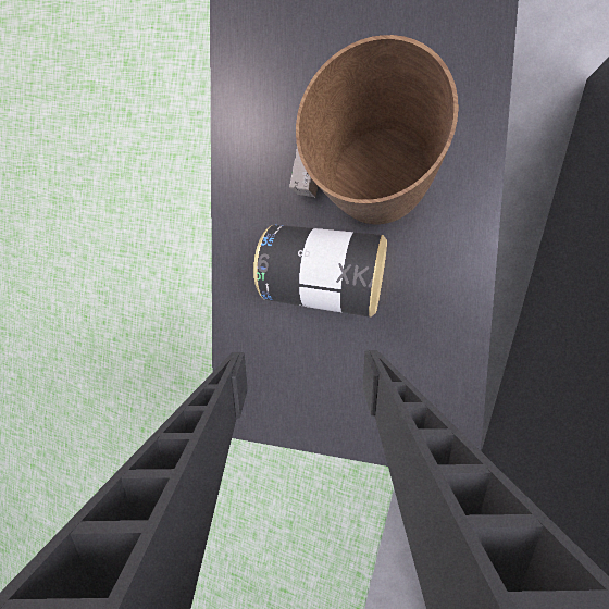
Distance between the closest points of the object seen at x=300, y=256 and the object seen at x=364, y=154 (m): 0.011
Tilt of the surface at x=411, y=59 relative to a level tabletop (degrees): 90
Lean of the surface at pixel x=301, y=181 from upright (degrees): 90
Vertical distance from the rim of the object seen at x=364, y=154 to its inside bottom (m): 0.116
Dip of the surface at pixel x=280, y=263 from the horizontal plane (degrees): 2
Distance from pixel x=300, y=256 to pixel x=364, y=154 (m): 0.132
